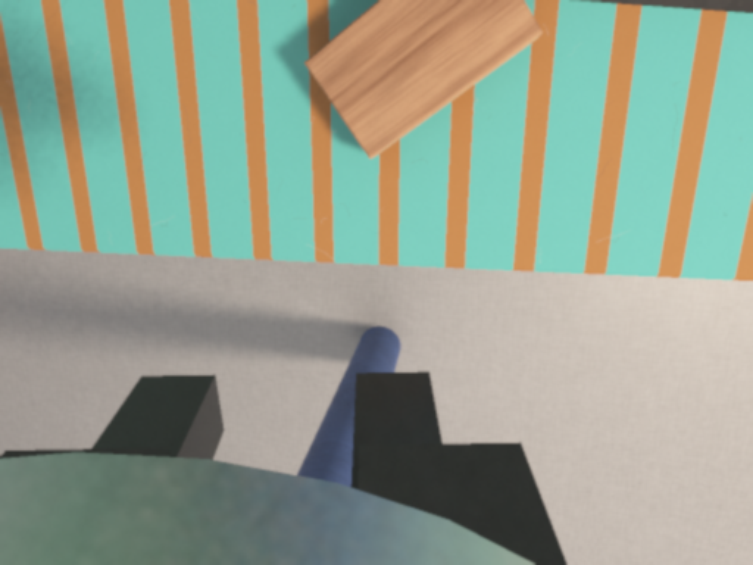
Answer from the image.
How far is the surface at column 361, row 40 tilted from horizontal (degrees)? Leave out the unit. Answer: 0
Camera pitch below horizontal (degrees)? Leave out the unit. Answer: 71
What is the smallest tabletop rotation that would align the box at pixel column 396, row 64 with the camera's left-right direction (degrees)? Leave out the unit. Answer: 35
